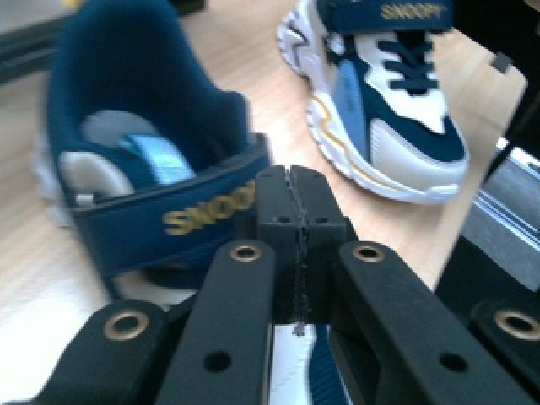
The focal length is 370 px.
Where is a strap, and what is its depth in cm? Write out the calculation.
Position in the image: (373, 16)
Endpoints: (328, 17), (453, 17)
Size in pixels = 453 - 328 = 125 px
Physical size ≈ 8.1 cm
Distance = focal length · physical size / size in pixels = 370 · 8.1 / 125 = 24.0 cm
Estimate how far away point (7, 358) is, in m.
0.148
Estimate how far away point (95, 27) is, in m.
0.133
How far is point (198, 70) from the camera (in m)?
0.156
